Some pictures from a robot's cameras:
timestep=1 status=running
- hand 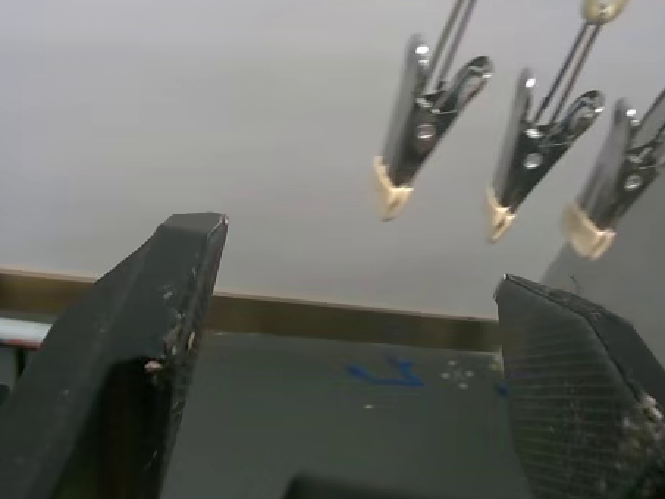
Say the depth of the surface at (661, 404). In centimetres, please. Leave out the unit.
6.9
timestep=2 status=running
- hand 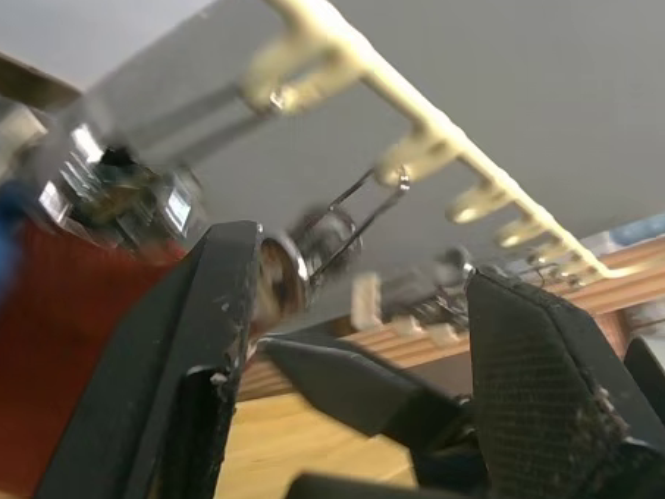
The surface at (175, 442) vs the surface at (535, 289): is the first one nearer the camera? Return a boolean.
true
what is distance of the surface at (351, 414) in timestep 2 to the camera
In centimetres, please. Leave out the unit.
17.9
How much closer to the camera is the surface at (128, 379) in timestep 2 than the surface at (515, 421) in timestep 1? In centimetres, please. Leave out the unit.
3.1
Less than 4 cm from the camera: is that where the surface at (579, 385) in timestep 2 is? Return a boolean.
false
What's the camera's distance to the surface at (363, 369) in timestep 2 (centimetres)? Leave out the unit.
17.5
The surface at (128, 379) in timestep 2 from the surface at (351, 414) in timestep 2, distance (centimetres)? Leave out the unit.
12.7
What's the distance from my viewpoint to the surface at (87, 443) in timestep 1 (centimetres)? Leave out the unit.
6.7
